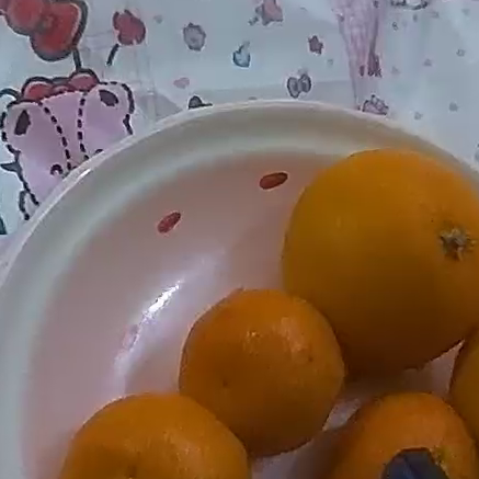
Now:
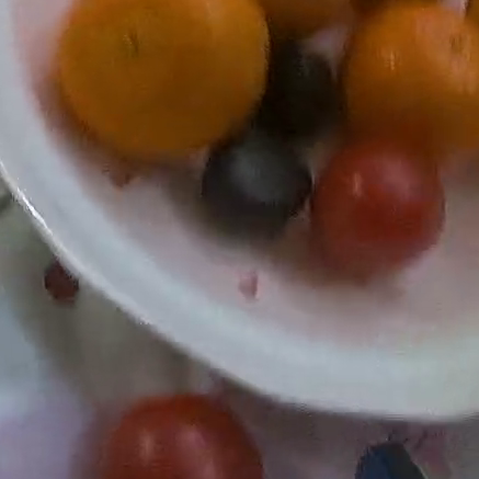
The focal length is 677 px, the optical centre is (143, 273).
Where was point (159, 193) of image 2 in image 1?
out of view
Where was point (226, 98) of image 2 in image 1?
out of view
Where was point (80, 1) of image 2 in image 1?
[88, 463]
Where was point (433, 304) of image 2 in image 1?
out of view
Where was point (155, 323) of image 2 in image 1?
out of view
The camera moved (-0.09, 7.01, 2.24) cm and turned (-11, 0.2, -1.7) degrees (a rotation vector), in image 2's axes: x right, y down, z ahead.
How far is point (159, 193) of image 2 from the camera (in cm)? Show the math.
Match in image 1: out of view, so can't triangulate
Depth ~ 14.9 cm
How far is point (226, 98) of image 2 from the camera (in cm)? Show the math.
Match in image 1: out of view, so can't triangulate
Depth ~ 13.3 cm
